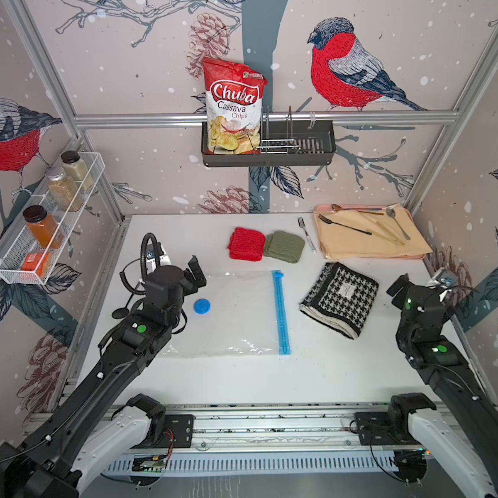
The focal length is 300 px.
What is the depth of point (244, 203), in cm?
126.4
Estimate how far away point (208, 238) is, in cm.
115.7
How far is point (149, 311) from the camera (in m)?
0.573
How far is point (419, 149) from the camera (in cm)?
109.2
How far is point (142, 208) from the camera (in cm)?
126.6
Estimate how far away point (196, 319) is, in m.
0.962
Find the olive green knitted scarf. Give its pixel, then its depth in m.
(288, 247), 1.078 m
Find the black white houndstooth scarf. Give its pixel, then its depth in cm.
(338, 301), 94.4 cm
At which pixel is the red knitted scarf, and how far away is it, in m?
(247, 245), 1.086 m
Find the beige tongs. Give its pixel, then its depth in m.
(396, 239), 1.144 m
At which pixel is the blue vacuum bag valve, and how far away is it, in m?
(201, 306), 0.967 m
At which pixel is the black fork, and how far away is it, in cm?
(327, 220), 120.3 cm
